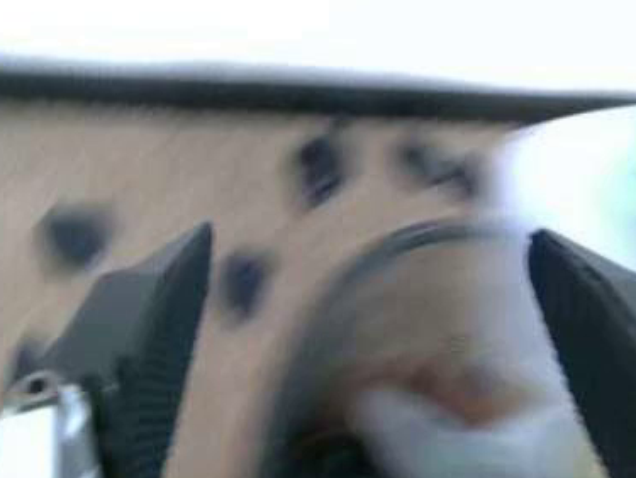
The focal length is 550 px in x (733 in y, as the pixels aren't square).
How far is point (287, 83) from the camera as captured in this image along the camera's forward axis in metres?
0.573

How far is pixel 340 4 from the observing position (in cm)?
51.3

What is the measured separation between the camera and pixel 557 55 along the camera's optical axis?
2.090ft

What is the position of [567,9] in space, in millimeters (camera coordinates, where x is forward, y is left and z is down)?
(584, -268, -184)

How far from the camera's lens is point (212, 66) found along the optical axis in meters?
0.535

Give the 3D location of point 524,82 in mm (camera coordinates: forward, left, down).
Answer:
(658, -250, -141)

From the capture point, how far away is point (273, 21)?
51.3 cm

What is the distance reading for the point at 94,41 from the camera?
0.485 metres

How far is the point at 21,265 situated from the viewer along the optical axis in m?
0.471

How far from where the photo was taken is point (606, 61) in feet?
2.180

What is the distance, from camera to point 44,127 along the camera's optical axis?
1.673ft
